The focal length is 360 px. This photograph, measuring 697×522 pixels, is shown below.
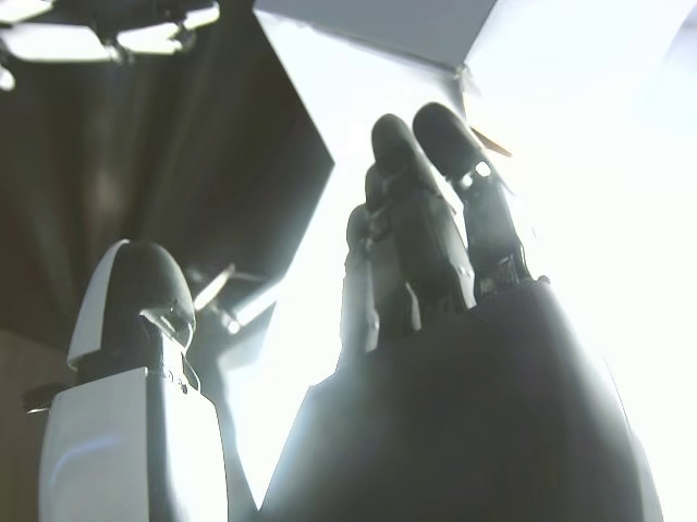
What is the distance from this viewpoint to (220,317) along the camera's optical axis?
21.17 inches

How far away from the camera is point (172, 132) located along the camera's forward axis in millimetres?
710

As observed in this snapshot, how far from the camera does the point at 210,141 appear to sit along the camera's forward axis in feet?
2.363

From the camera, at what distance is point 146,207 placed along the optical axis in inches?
30.07

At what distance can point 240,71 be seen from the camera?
68.3cm

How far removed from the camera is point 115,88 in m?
0.653

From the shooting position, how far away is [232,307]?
54.6cm

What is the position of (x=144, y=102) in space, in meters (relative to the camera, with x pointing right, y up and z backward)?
(-0.435, 0.333, -0.677)

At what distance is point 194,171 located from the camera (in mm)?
740

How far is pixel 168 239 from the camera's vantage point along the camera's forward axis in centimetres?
79.2
